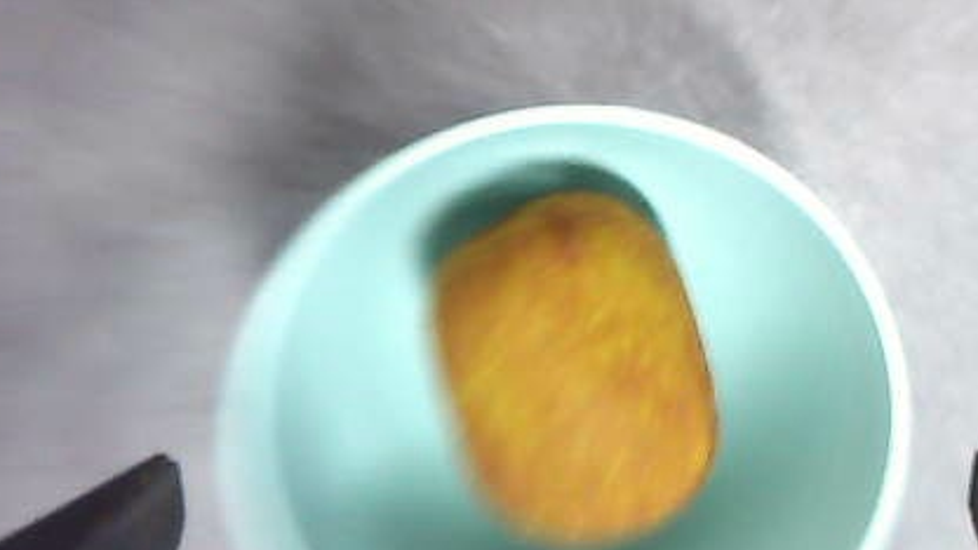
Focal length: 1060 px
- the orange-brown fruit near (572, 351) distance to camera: 19.6 centimeters
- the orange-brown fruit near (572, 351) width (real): 4.8 centimeters
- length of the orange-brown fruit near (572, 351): 6.8 centimeters
